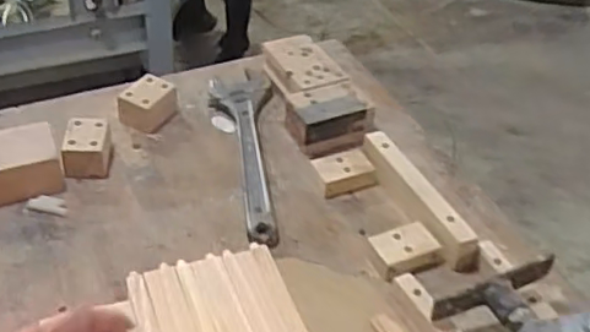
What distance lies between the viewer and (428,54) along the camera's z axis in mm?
2891

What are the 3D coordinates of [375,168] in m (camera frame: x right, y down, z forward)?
(0.107, 0.003, 1.019)

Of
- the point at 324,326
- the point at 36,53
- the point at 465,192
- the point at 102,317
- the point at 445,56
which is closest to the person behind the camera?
the point at 102,317

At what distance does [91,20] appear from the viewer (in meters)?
1.96

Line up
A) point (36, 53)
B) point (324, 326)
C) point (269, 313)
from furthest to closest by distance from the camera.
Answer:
point (36, 53) → point (324, 326) → point (269, 313)

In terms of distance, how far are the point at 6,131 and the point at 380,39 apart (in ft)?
7.05

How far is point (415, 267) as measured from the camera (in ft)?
2.97

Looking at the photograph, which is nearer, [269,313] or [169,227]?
[269,313]

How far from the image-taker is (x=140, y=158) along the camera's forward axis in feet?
3.42

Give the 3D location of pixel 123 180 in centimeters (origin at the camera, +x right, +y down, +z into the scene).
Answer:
(-23.3, 2.0, 101.2)

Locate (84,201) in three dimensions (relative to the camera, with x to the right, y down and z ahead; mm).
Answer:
(-277, 47, 979)

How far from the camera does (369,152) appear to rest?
101.9cm

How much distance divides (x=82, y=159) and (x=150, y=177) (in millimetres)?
94

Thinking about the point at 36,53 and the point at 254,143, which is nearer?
the point at 254,143

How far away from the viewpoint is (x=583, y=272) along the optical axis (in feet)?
6.85

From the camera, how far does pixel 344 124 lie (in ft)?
3.48

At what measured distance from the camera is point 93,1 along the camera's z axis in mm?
1885

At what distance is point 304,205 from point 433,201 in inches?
6.43

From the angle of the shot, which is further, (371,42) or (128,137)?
(371,42)

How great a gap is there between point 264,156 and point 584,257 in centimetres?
136.3

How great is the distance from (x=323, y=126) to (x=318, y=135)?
0.053 feet

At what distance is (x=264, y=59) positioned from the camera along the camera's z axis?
3.891ft

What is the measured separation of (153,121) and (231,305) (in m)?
0.40
